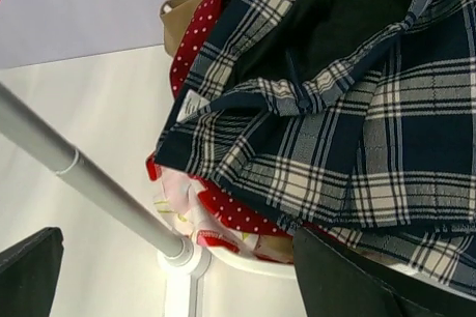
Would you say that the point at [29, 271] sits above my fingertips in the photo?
no

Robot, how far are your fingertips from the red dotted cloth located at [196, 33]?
0.254 meters

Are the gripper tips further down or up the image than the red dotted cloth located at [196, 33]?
down

